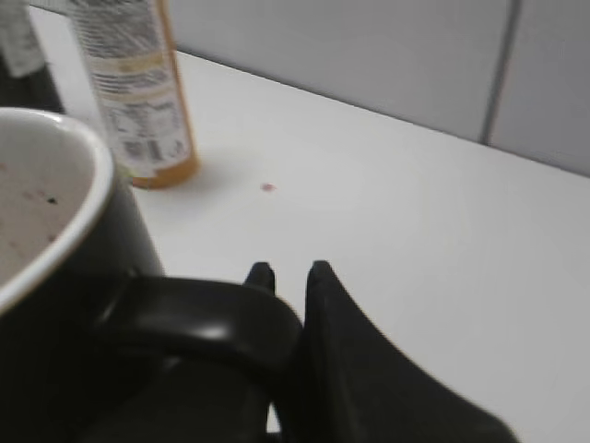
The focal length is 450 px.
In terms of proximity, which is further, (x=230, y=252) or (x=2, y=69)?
(x=2, y=69)

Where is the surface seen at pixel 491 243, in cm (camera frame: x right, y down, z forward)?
(10.7, 2.1, 25.0)

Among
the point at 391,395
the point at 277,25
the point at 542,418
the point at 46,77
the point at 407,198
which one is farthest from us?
the point at 277,25

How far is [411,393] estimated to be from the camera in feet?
0.216

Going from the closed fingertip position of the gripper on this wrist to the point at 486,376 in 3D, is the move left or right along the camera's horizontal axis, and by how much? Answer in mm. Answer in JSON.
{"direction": "right", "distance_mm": 79}

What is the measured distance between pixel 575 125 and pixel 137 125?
27.3cm

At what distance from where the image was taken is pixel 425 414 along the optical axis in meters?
0.060

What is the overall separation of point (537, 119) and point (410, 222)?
0.124 meters

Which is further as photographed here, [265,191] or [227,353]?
[265,191]

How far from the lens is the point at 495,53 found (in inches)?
11.76

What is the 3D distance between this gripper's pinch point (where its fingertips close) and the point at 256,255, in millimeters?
123

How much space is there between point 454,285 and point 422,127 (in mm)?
160

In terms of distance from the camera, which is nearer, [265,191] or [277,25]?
[265,191]

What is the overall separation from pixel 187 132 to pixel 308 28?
153 mm

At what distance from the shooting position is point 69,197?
0.357ft

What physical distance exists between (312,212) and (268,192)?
0.034m

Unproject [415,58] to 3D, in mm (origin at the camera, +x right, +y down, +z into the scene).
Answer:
(87, -107, 333)

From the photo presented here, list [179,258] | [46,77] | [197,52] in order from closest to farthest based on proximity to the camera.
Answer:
[179,258], [46,77], [197,52]

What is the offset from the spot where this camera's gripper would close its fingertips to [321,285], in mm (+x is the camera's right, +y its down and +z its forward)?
(7, -7, -19)

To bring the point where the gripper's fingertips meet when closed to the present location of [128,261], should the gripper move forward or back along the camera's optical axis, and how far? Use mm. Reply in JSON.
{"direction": "back", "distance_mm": 39}

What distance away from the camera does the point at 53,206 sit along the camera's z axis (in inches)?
4.43

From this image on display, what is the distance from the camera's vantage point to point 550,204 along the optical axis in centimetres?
27.7

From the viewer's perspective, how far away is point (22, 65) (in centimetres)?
31.1

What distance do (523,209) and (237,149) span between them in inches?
7.55

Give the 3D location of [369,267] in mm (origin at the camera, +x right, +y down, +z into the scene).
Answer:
(38, 33, 236)

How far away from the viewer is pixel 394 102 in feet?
1.193

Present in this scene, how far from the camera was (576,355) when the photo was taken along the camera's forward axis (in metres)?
0.196
